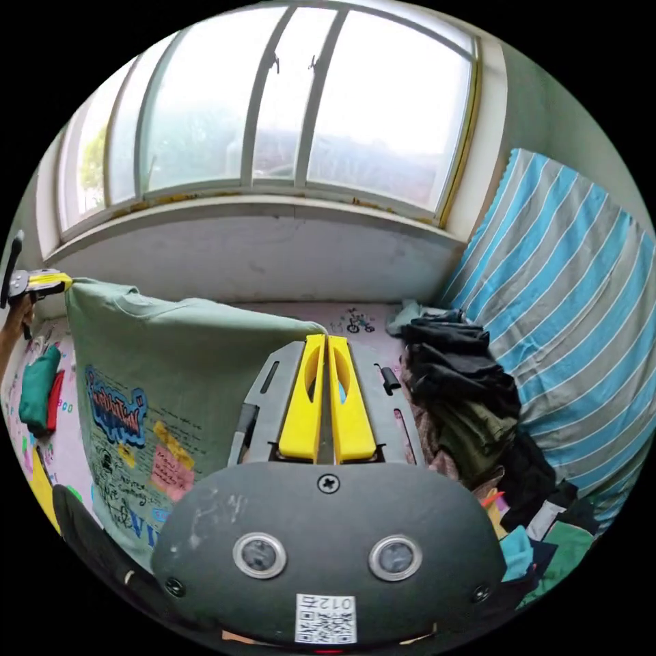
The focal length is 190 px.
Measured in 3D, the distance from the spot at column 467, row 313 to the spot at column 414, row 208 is 68.2 cm.
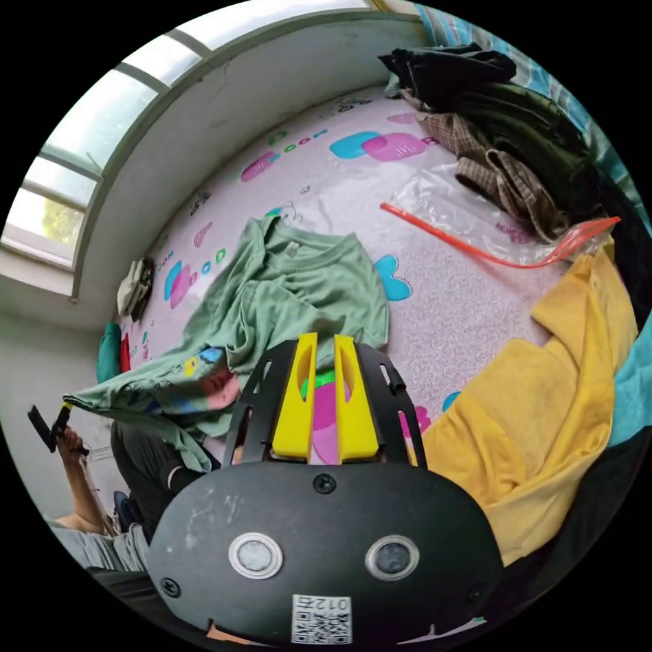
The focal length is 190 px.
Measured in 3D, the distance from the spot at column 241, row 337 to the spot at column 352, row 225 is 30.7 cm.
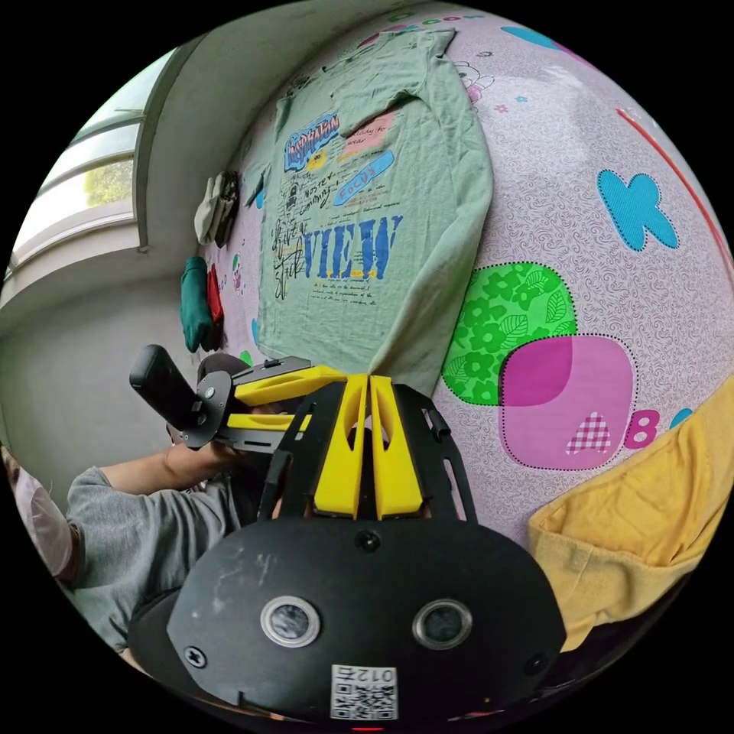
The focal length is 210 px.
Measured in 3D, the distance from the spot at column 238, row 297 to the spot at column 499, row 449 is 84.0 cm.
